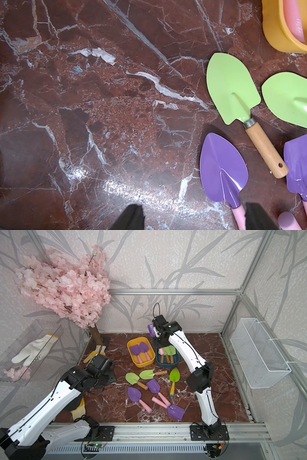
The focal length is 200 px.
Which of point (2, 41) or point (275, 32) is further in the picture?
point (2, 41)

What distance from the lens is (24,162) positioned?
298 millimetres

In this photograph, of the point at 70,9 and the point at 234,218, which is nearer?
the point at 70,9

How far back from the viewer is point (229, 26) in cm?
28.5

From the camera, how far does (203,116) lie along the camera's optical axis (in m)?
0.294

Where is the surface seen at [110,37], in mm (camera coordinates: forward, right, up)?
(286, -56, 99)

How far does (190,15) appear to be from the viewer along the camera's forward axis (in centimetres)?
28.4

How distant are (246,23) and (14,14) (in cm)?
31.1

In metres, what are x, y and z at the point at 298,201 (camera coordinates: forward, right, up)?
(0.305, 0.237, -0.135)

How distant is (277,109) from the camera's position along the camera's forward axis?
0.287 m

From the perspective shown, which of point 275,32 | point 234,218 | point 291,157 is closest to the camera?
point 275,32

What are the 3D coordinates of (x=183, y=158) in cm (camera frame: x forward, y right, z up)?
(29.8, 4.5, -5.9)

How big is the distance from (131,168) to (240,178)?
15.9 centimetres

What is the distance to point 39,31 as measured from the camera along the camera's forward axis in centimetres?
28.5

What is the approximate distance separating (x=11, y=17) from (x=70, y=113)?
0.429 feet

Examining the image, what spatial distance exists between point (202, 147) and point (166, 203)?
0.090 m

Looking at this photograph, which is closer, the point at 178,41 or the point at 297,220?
the point at 178,41

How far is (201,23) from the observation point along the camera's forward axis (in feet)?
0.933

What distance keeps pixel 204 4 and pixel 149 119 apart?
0.178m

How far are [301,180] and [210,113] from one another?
17.8 cm

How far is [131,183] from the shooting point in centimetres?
30.0

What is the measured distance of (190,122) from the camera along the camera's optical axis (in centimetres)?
29.4

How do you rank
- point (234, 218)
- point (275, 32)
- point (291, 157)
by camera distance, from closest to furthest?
point (275, 32), point (291, 157), point (234, 218)
